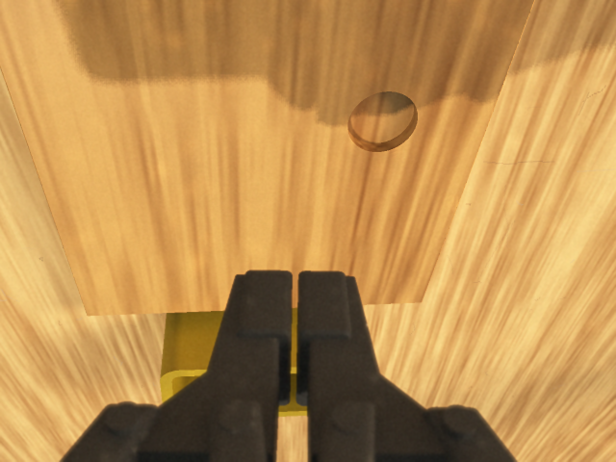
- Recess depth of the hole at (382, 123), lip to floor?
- 0.5 cm.
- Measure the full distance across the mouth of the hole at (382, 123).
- 2.2 cm.
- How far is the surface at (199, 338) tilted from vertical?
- 0°.
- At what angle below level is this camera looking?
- 45°.
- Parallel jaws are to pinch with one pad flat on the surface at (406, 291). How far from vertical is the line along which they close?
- 0°.
